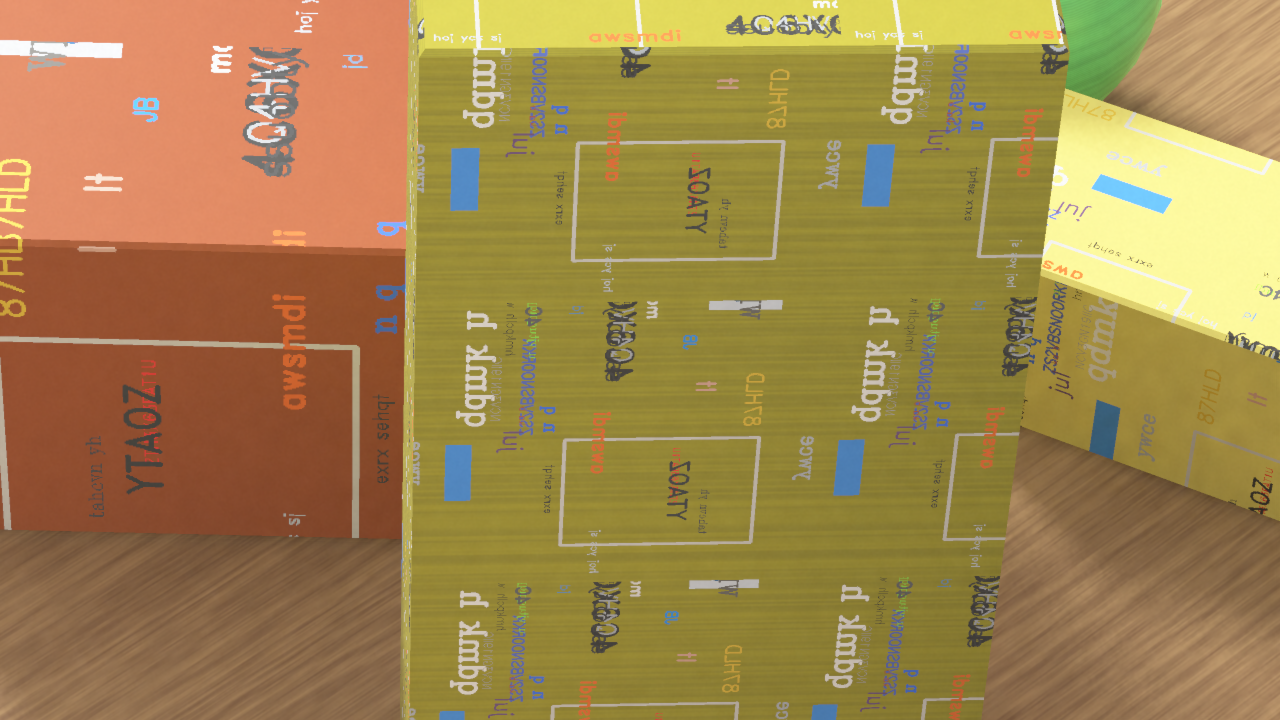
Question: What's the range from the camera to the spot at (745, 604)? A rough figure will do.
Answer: 72 centimetres from the camera.

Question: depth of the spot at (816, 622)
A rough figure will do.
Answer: Approximately 72 centimetres.

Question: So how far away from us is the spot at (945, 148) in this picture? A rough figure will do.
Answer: Its depth is about 66 centimetres.

